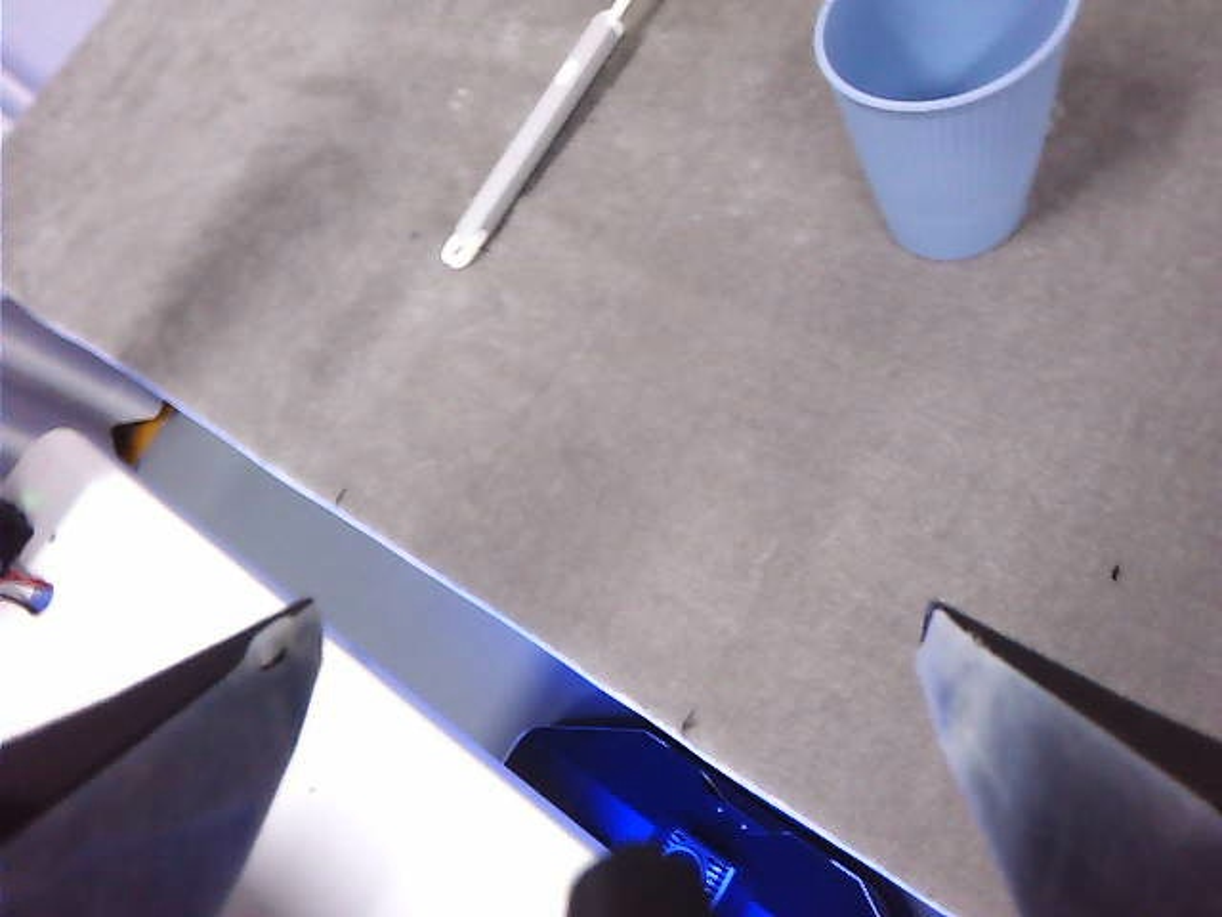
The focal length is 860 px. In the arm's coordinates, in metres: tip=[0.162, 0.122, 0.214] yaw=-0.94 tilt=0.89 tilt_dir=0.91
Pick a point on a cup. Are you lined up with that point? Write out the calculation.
Cup: at (930, 153)
Where the gripper would land if lowered vertically: (812, 783)
Error right in the picture ≈ 0.070 m
Error up in the picture ≈ 0.189 m
Picture right, in the arm's axes = (cos(yaw), sin(yaw)) = (cos(-0.94), sin(-0.94)) = (0.590, -0.808)
Picture up, in the arm's axes = (-sin(yaw), cos(yaw)) = (0.808, 0.590)
Move = error right × picture right + error up × picture up = 0.070 × (0.590, -0.808) + 0.189 × (0.808, 0.590) = (0.194, 0.055) m
Goal = tip + move = (0.162, 0.122) + (0.194, 0.055) = (0.356, 0.177) m
Length of the move = √(0.194² + 0.055²) = 0.202 m
Lined up (within 0.02 m)? 0.202 ≥ 0.02, so no
